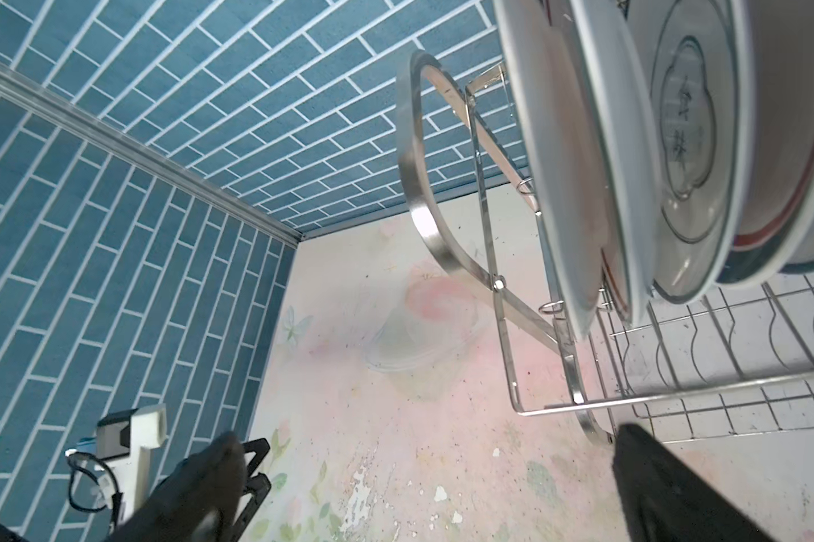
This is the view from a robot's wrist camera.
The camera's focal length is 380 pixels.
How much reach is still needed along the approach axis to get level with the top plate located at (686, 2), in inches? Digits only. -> 5.3
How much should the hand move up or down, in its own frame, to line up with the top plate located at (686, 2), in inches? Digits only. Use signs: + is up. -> 3.7
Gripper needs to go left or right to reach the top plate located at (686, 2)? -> right
